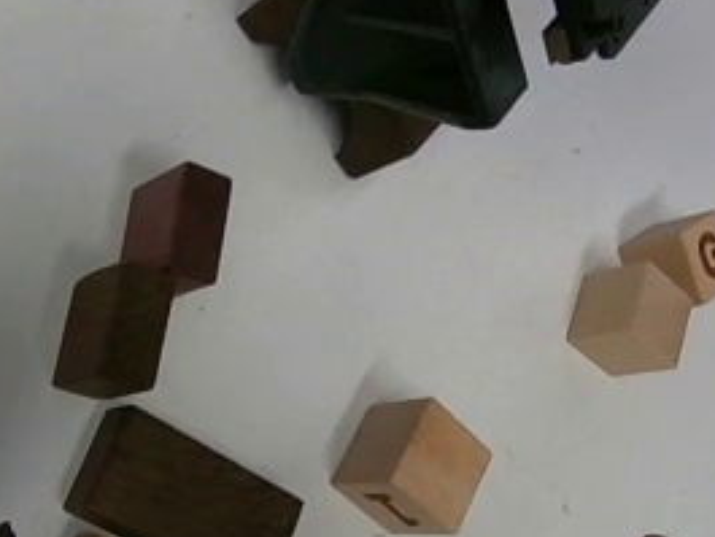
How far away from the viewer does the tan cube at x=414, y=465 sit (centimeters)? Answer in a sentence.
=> The photo places the tan cube at x=414, y=465 at a depth of 30.2 centimetres.
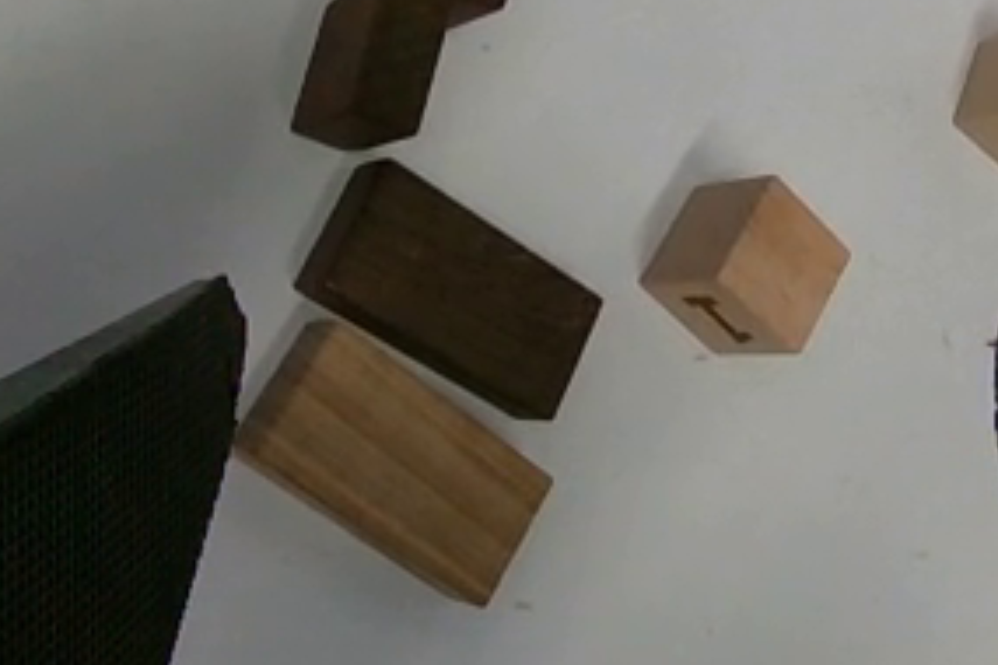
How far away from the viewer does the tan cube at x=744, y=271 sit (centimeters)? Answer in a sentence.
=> The photo places the tan cube at x=744, y=271 at a depth of 30.2 centimetres.
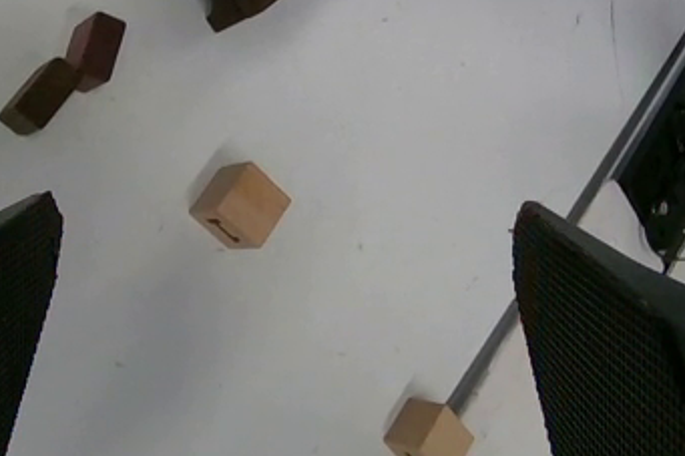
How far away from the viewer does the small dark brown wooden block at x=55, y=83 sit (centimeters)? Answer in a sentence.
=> The photo places the small dark brown wooden block at x=55, y=83 at a depth of 32.5 centimetres.
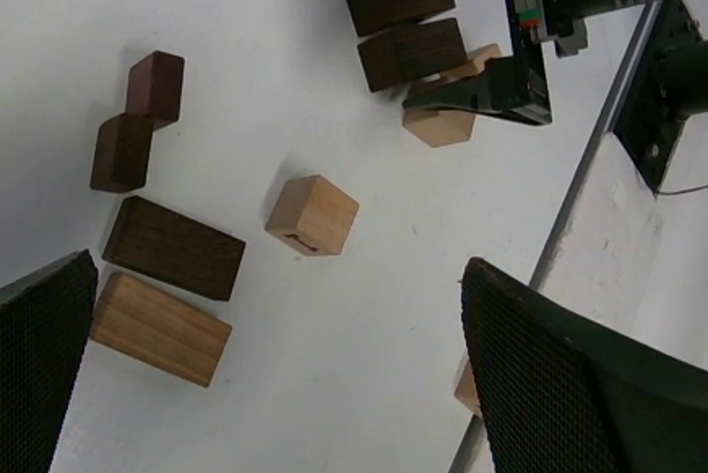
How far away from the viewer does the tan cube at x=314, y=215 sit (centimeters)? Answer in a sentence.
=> The photo places the tan cube at x=314, y=215 at a depth of 30.7 centimetres.
